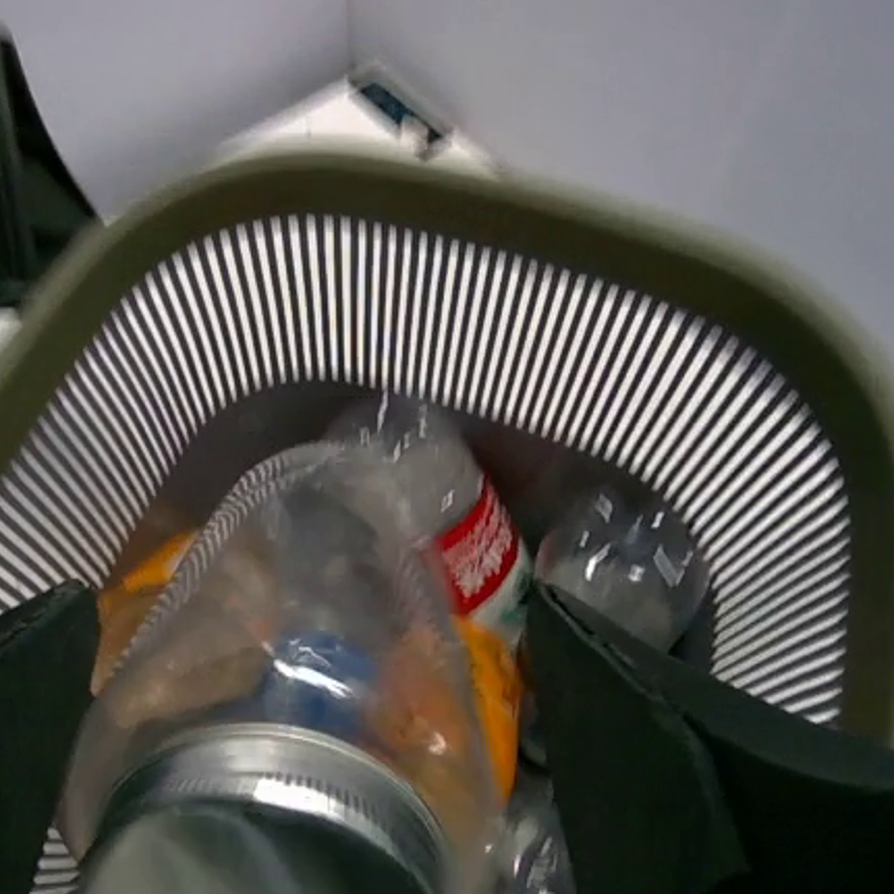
Along the line the hand is pointing, how far ahead of the fingertips does the bin at (656, 397) lie? -> 0.126 meters from the fingertips.
From the wrist camera, does the bin at (656, 397) show up left or right of the gripper? -> Pretty sure it's right.
